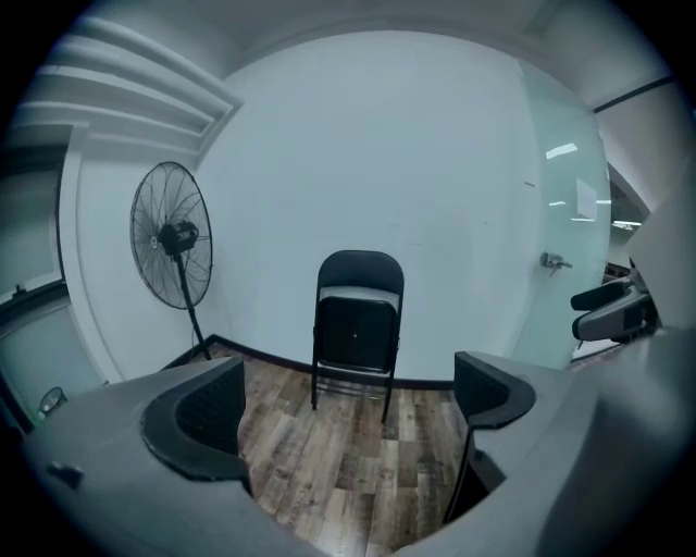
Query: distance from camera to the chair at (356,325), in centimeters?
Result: 83.4 cm
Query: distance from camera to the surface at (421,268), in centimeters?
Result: 82.1 cm
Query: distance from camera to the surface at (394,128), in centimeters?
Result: 65.6 cm
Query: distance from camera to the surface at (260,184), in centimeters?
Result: 86.0 cm
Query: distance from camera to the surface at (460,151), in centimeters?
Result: 62.3 cm
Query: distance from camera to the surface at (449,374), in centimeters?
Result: 95.6 cm
